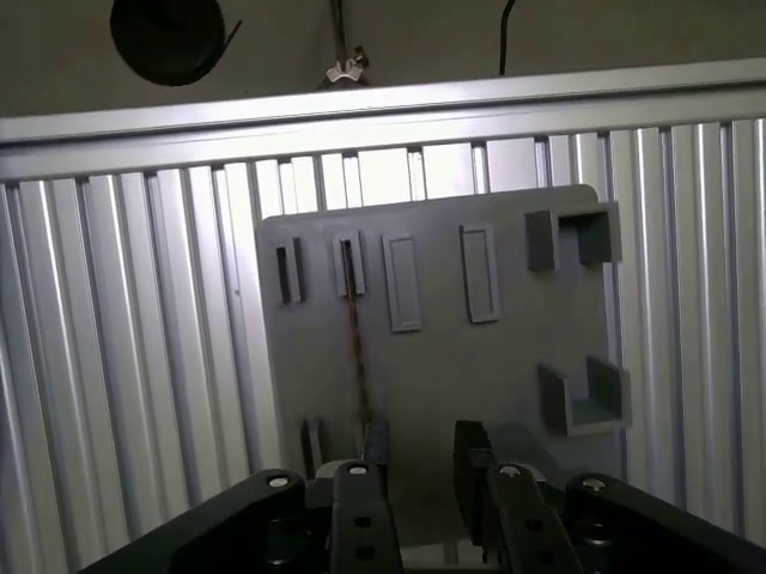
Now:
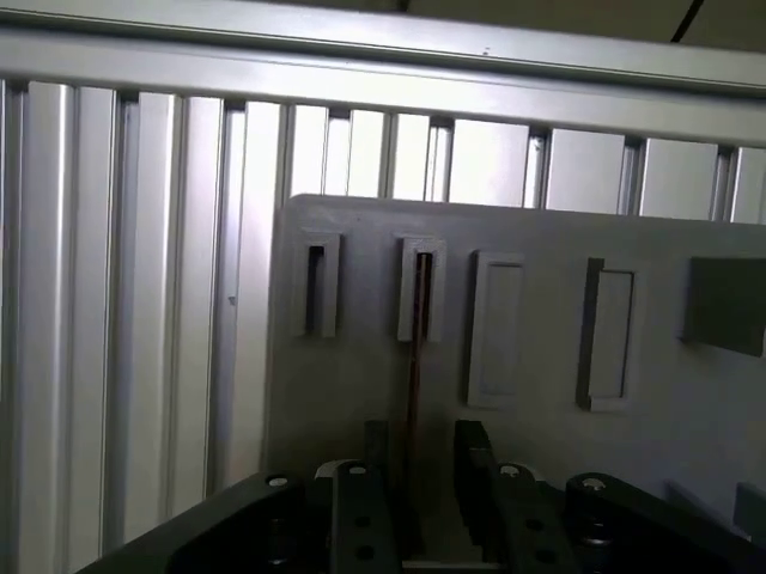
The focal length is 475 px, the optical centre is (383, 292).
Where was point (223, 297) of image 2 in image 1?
[231, 292]
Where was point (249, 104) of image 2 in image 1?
[226, 166]
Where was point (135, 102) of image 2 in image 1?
[155, 177]
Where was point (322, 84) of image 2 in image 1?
[267, 145]
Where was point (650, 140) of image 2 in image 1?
[487, 141]
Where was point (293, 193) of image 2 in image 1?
[264, 217]
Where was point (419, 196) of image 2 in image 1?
[343, 205]
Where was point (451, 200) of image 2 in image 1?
[364, 203]
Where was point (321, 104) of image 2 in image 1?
[271, 158]
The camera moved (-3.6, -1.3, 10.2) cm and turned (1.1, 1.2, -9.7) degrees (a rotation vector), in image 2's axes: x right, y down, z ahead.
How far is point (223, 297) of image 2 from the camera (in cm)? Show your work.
Match in image 1: (231, 292)
Lens distortion: small
Corrected for the turn = (231, 292) rotated by (-1.1, -1.2, 9.7) degrees = (221, 274)
Shift in y = 274 - 297 = -23 px
Pixels from centre = 274 - 292 = -18 px
Depth = (focal length * move down - pixels from centre * move ahead) / shift = (475 * (-1.3) - (-18) * 10.2) / (-23) = (-617.5 - (-183.6)) / (-23) = -433.9 / (-23) = 18.9 cm
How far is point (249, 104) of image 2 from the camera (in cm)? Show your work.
Match in image 1: (226, 166)
Lens distortion: small
Corrected for the turn = (226, 166) rotated by (-1.1, -1.2, 9.7) degrees = (239, 149)
Shift in y = 149 - 104 = 45 px
Pixels from centre = 149 - 292 = -143 px
Depth = (focal length * move down - pixels from centre * move ahead) / shift = (475 * (-1.3) - (-143) * 10.2) / 45 = (-617.5 - (-1458.6)) / 45 = 841.1 / 45 = 18.7 cm
